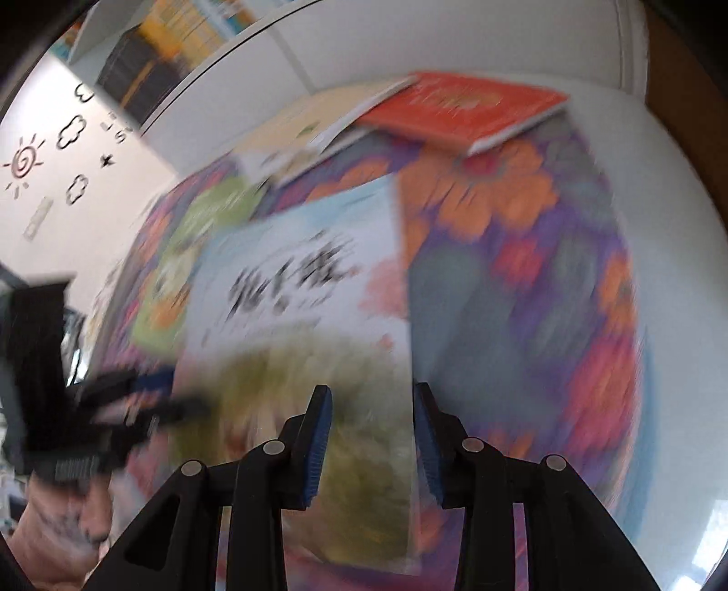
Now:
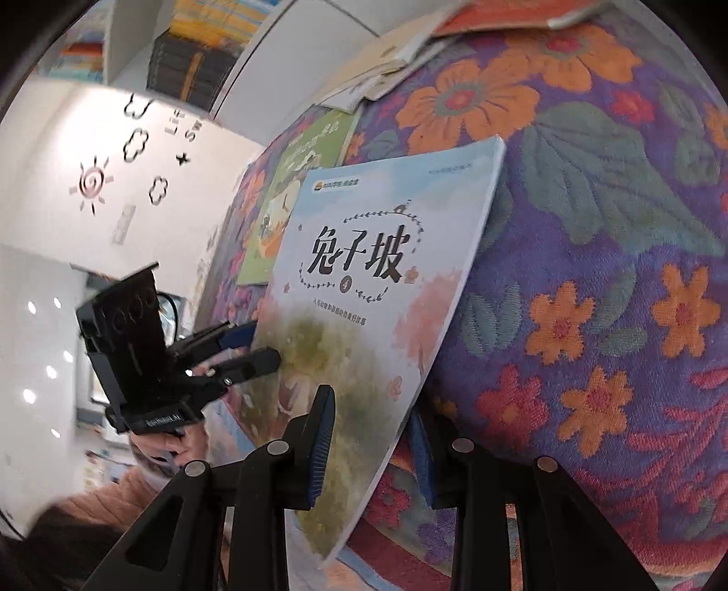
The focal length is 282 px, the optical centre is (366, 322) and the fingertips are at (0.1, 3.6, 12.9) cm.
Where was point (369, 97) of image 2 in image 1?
[273, 181]
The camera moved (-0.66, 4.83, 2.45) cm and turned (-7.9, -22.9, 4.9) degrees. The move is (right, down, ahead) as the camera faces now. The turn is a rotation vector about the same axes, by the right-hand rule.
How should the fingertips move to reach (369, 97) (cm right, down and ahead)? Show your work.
Same point in image 1: (273, 181)
Lens distortion: too large to triangulate
Depth by eye ≈ 19.9 cm
Right of the camera ≈ 0.3 cm
Down from the camera ≈ -20.9 cm
From the fingertips = (right, down, depth) − fingertips = (0.3, -20.9, 19.9) − (0.1, 3.6, 12.9) = (0.2, -24.5, 7.0) cm
Between the fingers? no
